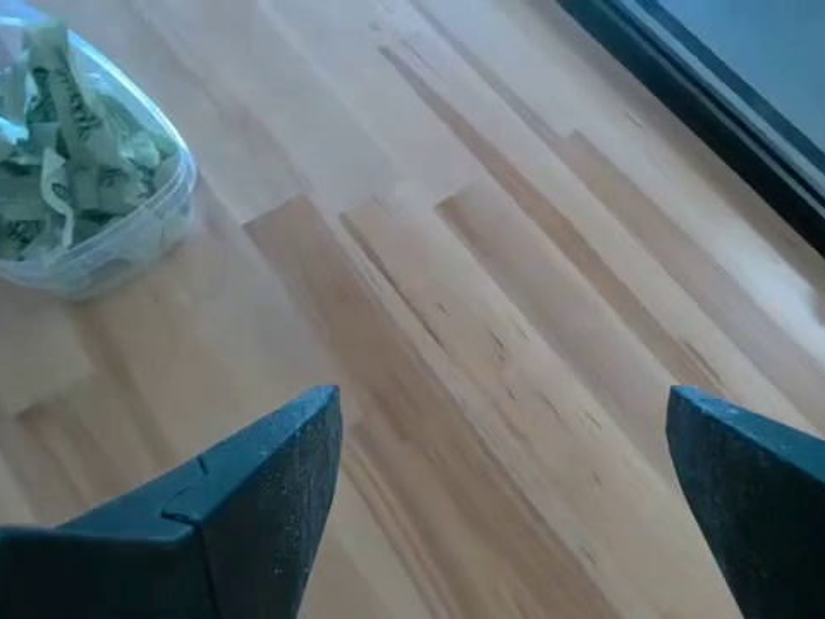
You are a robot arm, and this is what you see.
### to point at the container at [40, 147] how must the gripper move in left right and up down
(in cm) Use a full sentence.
The sideways and vertical offset from the gripper's axis to the container at [40, 147] is 18.6 cm to the left and 3.9 cm up.

